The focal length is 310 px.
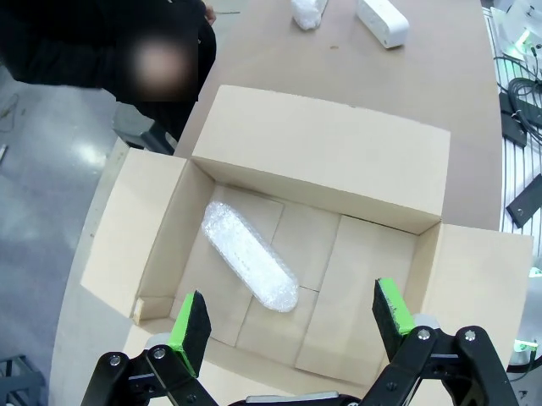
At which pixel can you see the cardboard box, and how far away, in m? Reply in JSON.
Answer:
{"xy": [322, 161], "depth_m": 0.381}

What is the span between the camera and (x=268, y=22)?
23.80 inches

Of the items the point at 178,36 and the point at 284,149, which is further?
the point at 178,36

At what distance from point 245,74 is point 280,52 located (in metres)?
0.09

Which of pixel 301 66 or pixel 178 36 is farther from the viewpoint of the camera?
pixel 178 36

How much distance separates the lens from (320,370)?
407 millimetres

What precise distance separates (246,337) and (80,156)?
1918mm

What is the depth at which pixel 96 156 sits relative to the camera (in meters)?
1.75

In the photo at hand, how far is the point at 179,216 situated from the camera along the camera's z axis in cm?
43.7

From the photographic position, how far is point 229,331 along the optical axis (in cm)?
44.6

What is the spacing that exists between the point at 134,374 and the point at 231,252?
30.9 cm

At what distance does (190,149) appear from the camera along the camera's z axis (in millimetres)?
547

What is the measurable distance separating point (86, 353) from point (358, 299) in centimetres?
167.2

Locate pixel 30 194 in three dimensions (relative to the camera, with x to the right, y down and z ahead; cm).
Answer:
(-181.7, -8.9, 181.1)

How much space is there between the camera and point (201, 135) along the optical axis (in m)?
0.42

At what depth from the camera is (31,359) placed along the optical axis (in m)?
1.44

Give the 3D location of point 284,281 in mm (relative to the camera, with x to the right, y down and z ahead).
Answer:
(18, 96, 382)

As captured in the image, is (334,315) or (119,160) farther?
(119,160)
